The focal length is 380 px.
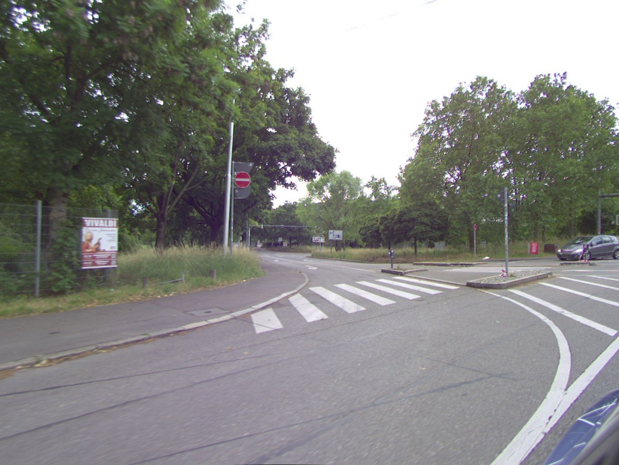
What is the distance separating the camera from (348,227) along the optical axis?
68.2 meters

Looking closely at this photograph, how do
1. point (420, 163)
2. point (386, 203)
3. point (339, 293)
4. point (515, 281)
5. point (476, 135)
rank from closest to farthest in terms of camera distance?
point (339, 293) < point (515, 281) < point (420, 163) < point (476, 135) < point (386, 203)

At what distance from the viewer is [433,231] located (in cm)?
3404

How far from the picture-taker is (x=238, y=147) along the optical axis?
71.8 feet

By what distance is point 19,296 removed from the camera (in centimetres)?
791

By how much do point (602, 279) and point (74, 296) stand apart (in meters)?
15.3

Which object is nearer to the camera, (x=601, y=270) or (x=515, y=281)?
(x=515, y=281)

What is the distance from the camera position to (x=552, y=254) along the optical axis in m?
30.3

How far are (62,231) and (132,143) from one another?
2679 mm

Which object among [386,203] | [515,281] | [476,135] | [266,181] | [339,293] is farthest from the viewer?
[386,203]

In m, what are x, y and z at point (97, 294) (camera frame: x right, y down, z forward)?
(-4.71, 1.33, 8.23)

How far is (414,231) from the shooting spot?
34051mm

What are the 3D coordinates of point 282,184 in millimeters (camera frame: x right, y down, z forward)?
(-1784, -3062, 25188)

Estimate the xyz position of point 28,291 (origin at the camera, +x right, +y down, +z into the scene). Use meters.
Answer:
(-6.23, 1.25, 8.09)

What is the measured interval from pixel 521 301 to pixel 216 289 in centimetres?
732

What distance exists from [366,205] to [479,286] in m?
44.3

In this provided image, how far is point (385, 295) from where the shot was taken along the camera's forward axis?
1020cm

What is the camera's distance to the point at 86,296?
26.5ft

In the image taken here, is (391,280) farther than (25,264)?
Yes

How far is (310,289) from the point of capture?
451 inches

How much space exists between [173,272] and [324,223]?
62145mm

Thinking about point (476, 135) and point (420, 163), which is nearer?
point (420, 163)

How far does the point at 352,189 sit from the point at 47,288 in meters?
56.4
